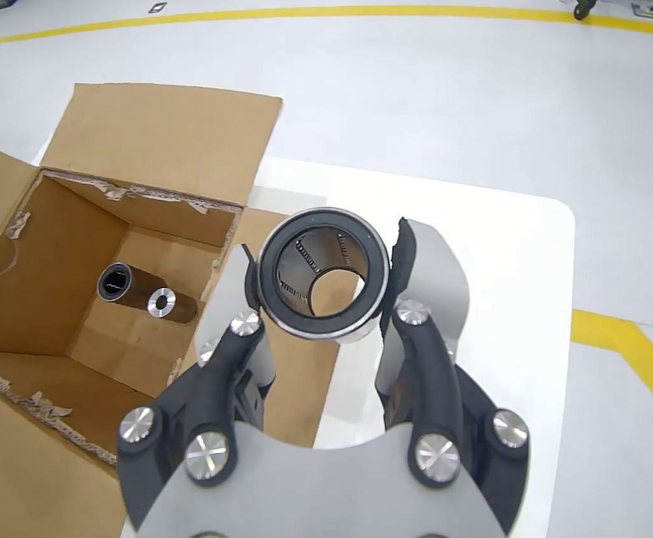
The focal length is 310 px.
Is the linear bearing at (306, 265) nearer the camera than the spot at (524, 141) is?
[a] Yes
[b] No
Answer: [a] Yes
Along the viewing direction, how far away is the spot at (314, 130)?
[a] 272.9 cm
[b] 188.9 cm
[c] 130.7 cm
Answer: [c] 130.7 cm
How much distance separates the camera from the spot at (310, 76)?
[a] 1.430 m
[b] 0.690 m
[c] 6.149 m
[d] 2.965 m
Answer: [a] 1.430 m
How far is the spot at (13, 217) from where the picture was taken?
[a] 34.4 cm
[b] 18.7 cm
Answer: [a] 34.4 cm
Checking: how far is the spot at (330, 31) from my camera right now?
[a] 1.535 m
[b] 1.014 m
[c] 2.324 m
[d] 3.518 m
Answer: [a] 1.535 m
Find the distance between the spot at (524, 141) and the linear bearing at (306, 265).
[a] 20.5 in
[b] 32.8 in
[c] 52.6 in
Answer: [c] 52.6 in
